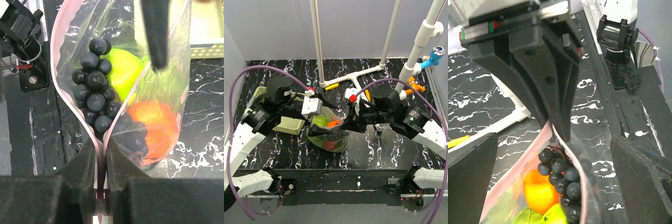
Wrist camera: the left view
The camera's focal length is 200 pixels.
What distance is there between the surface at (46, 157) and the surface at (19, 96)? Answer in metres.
Around 0.162 meters.
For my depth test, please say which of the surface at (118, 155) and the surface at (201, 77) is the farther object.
The surface at (201, 77) is farther.
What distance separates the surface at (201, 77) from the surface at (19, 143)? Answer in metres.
Estimated: 0.426 meters.
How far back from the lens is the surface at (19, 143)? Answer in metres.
0.440 meters.
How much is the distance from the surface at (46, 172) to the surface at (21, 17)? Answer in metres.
Around 0.313 meters, point to point.
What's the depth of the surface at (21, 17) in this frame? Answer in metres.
About 0.377 meters.
